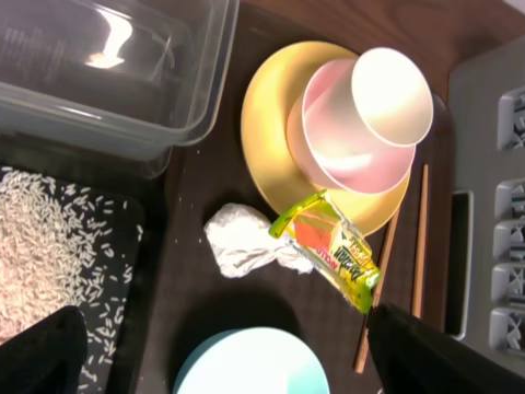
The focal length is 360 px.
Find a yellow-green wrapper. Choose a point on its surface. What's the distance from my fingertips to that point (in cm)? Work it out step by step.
Where the fingertips would meet: pixel (221, 323), depth: about 9.5 cm
Yellow-green wrapper: pixel (313, 226), depth: about 27.9 cm
Forward = object depth - fingertip depth = 27.9 - 9.5 = 18.4 cm
Right of the fingertips: about 7.0 cm
Down from the fingertips: about -1.2 cm
Distance = sqrt(forward^2 + right^2 + down^2) = sqrt(18.4^2 + 7.0^2 + (-1.2)^2) = 19.7 cm
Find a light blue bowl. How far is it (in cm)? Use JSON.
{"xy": [255, 360], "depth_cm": 27.5}
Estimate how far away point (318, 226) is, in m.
0.282
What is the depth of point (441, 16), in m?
0.434
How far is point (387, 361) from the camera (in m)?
0.087
